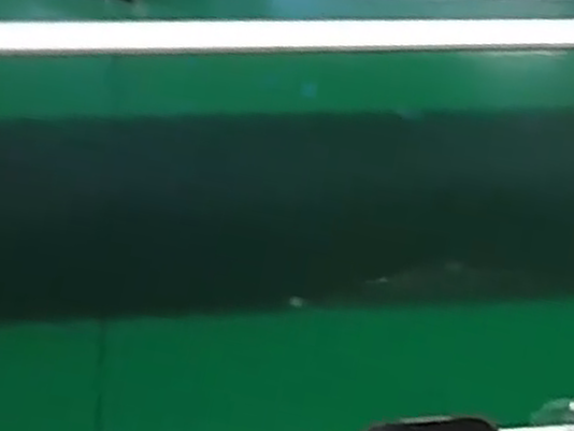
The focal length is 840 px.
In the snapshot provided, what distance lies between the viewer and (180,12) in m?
0.878

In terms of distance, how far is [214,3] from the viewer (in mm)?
900

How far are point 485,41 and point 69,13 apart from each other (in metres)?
0.449

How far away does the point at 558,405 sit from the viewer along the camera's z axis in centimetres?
49.9

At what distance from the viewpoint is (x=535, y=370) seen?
619 mm

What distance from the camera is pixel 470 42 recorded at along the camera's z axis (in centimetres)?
87.0

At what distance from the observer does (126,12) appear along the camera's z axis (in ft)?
2.778

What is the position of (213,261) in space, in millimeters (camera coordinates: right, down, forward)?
(-120, 74, 1371)

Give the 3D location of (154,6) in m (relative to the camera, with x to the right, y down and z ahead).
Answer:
(-0.138, -0.217, 0.858)

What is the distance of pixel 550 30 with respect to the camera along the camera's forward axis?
2.836 feet

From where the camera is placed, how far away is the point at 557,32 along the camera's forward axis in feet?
2.837

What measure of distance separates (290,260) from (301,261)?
0.020 meters

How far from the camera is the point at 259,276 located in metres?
1.419

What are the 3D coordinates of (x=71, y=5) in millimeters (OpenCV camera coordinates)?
(-237, -230, 902)
